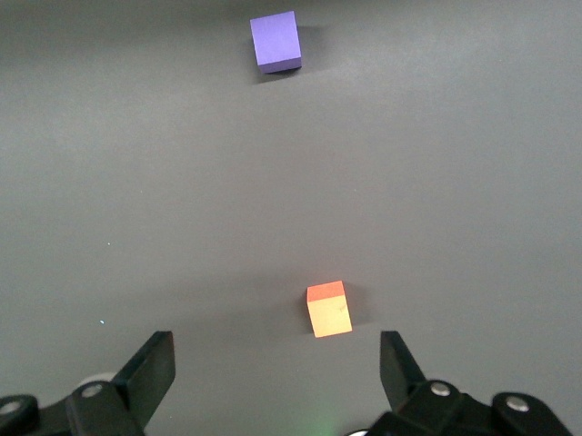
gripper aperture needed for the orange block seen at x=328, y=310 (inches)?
It measures about 2.5 in.

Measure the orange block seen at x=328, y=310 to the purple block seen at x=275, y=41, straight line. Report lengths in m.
They're about 0.404 m apart.

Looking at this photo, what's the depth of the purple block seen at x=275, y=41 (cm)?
It's 48.0 cm away.

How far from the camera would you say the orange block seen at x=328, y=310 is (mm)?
It's 557 mm away.

